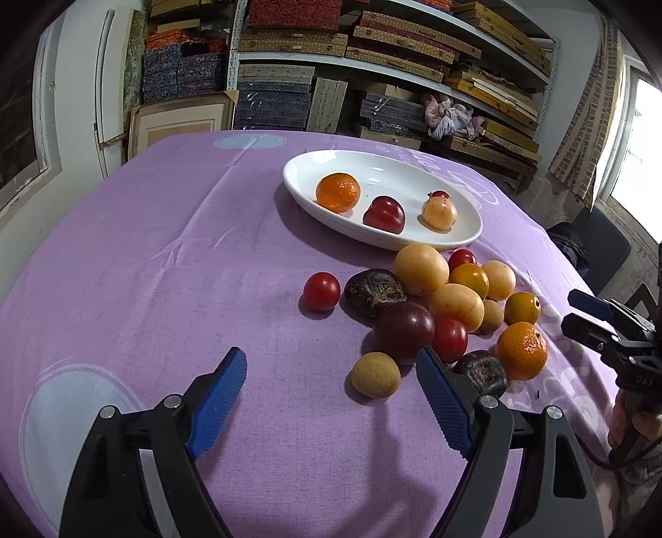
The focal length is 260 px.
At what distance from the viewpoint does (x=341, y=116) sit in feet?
4.051

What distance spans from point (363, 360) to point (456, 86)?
1.497 meters

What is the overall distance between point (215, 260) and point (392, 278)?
0.150 meters

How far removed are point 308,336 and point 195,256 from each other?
0.416ft

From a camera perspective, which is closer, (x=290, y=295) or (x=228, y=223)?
(x=290, y=295)

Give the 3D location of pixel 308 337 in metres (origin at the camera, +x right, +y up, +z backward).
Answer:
(-0.016, -0.038, -0.168)

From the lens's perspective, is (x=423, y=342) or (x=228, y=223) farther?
(x=228, y=223)

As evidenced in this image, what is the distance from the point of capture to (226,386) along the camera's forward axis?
90 millimetres

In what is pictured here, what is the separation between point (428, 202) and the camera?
0.910 feet

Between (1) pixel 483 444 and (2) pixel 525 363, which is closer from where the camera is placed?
(1) pixel 483 444

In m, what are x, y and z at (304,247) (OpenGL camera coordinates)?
(-0.025, 0.032, -0.236)

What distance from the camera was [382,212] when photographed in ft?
0.743

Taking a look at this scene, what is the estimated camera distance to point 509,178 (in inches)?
50.26

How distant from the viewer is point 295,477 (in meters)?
0.103

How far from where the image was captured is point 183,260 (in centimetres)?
19.9

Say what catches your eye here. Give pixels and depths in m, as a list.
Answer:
- orange mandarin [338,193]: 0.245 m
- purple-clothed bench [166,269]: 0.188 m

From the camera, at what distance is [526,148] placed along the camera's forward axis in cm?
110.6

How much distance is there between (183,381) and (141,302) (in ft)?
0.264
